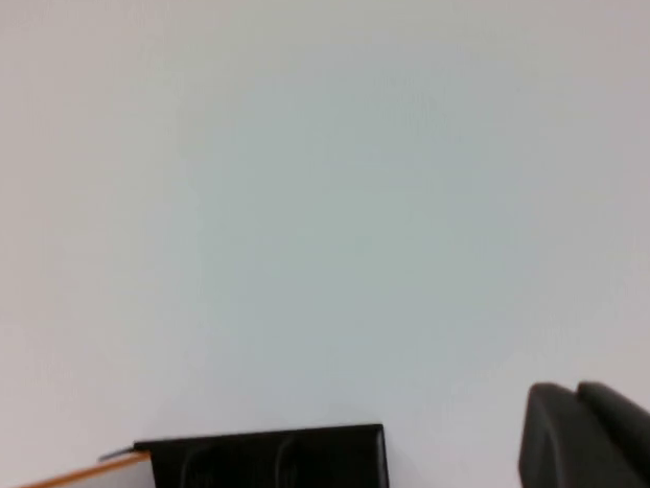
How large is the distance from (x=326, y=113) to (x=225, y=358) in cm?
20.0

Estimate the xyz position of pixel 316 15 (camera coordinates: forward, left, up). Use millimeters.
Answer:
(474, 7, 169)

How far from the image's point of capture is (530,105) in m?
0.435

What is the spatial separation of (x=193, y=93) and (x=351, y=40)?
12.9 cm

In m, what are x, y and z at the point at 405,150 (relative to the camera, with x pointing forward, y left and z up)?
(0.454, -0.058, 0.066)

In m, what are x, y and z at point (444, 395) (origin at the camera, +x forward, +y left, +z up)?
(0.438, -0.083, -0.105)

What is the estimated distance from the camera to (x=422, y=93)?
452 mm

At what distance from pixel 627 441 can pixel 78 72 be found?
0.521 m

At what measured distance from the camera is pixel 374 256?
1.501 ft

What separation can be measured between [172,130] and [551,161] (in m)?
0.283

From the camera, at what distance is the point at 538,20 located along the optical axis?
434mm

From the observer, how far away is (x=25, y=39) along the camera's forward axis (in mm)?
531

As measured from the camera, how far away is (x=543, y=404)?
0.106 metres

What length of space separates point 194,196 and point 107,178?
0.079m

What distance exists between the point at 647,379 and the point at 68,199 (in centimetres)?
45.0

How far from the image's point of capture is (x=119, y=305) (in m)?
0.509

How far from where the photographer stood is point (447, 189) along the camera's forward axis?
17.58 inches

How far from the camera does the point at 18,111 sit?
53.3 cm
